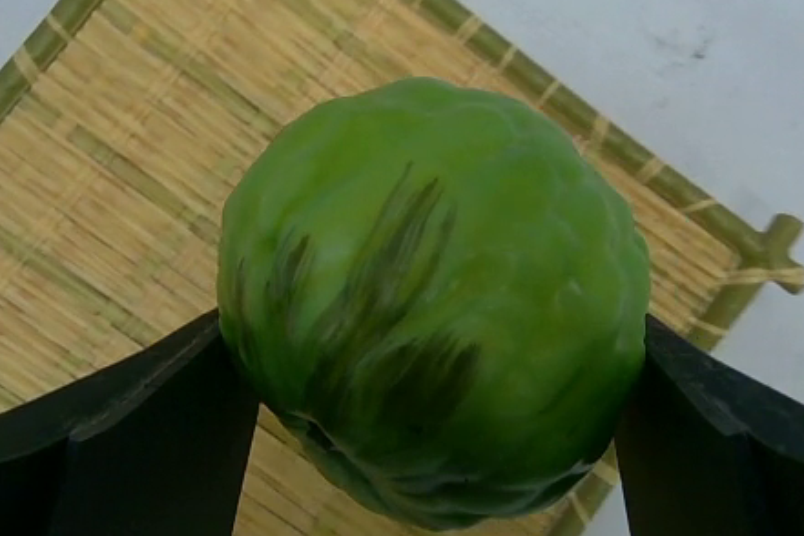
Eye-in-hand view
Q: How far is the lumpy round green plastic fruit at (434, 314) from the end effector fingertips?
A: 5 cm
